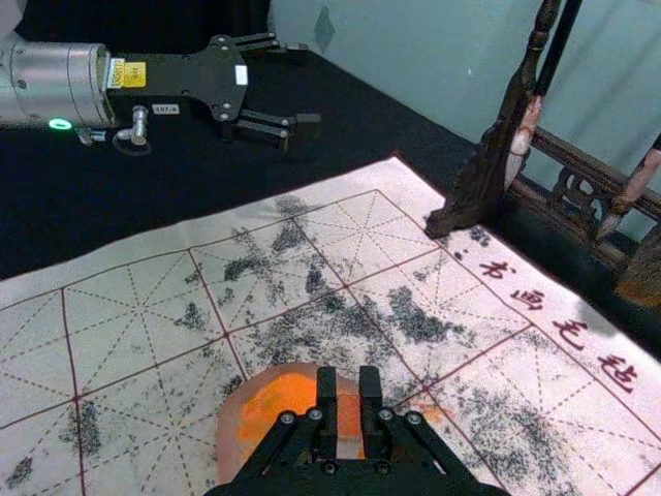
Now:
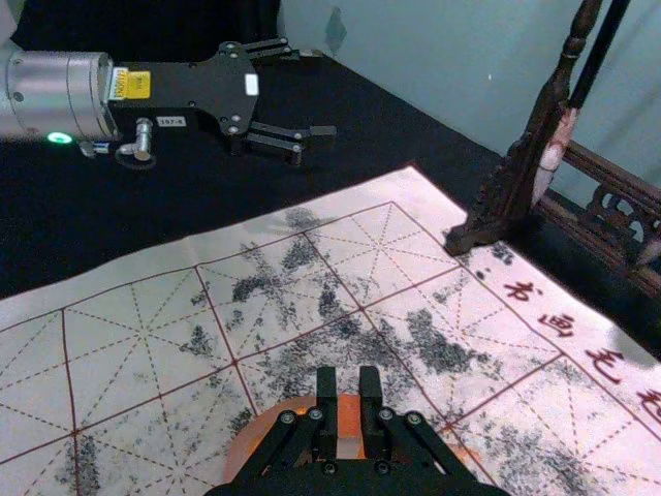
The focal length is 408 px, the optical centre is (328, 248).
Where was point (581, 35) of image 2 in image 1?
[544, 29]
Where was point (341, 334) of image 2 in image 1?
[326, 309]
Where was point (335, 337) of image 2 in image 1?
[320, 312]
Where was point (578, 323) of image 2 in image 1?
[548, 298]
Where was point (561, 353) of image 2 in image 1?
[530, 324]
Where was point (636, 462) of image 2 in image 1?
[594, 416]
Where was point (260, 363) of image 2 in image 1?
[250, 335]
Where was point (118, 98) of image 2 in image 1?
[115, 87]
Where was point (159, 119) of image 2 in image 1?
[154, 107]
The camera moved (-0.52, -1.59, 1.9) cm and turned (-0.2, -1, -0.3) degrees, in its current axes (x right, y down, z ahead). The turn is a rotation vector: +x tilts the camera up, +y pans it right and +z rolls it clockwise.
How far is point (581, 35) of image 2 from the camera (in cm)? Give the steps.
In image 1: (544, 29)
Lens distortion: small
Corrected for the turn = (544, 29) rotated by (0.2, 1, 0.3) degrees = (555, 26)
Parallax in x = 555 - 581 = -26 px
Pixels from centre = 555 - 328 = 227 px
Depth = (focal length * move right - pixels from centre * move ahead) / parallax = (408 * (-0.52) - 227 * 1.9) / (-26) = (-212.16 - 431.3) / (-26) = -643.46 / (-26) = 24.7 cm
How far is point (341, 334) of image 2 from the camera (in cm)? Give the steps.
In image 1: (326, 309)
Lens distortion: small
Corrected for the turn = (326, 309) rotated by (0.2, 1, 0.3) degrees = (333, 308)
Parallax in y = 308 - 334 = -26 px
Pixels from centre = 308 - 248 = 60 px
Depth = (focal length * move down - pixels from centre * move ahead) / parallax = (408 * (-1.59) - 60 * 1.9) / (-26) = (-648.72 - 114) / (-26) = -762.72 / (-26) = 29.3 cm
